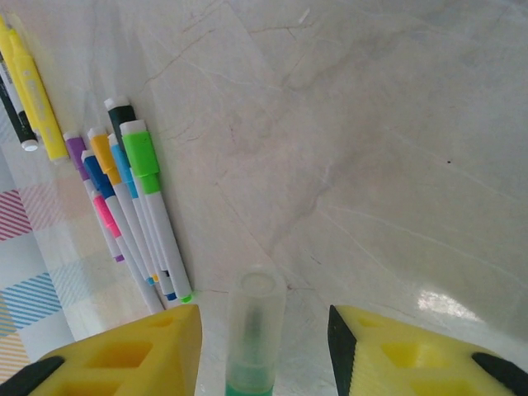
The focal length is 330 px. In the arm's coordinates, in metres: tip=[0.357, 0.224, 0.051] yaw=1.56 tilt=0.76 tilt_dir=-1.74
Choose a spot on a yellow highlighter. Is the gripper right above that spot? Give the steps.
Yellow highlighter: at (37, 99)
Where the gripper would land: (335, 267)
Offset right in the picture ≈ -0.299 m
Offset up in the picture ≈ 0.053 m
Picture right, in the arm's axes = (cos(yaw), sin(yaw)) = (cos(1.56), sin(1.56)) = (0.011, 1.000)
Picture up, in the arm's axes = (-sin(yaw), cos(yaw)) = (-1.000, 0.011)
Move = offset right × picture right + offset up × picture up = -0.299 × (0.011, 1.000) + 0.053 × (-1.000, 0.011) = (-0.056, -0.298) m
New position = tip + move = (0.357, 0.224) + (-0.056, -0.298) = (0.301, -0.074) m
Distance to move = √((-0.056)² + (-0.298)²) = 0.303 m
Lined up (within 0.02 m)? 0.303 ≥ 0.02, so no
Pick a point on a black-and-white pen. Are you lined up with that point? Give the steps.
Black-and-white pen: at (16, 119)
Where the gripper would land: (335, 267)
Offset right in the picture ≈ -0.393 m
Offset up in the picture ≈ 0.029 m
Picture right, in the arm's axes = (cos(yaw), sin(yaw)) = (cos(1.56), sin(1.56)) = (0.011, 1.000)
Picture up, in the arm's axes = (-sin(yaw), cos(yaw)) = (-1.000, 0.011)
Move = offset right × picture right + offset up × picture up = -0.393 × (0.011, 1.000) + 0.029 × (-1.000, 0.011) = (-0.033, -0.393) m
New position = tip + move = (0.357, 0.224) + (-0.033, -0.393) = (0.324, -0.169) m
Distance to move = √((-0.033)² + (-0.393)²) = 0.394 m
Lined up (within 0.02 m)? 0.394 ≥ 0.02, so no
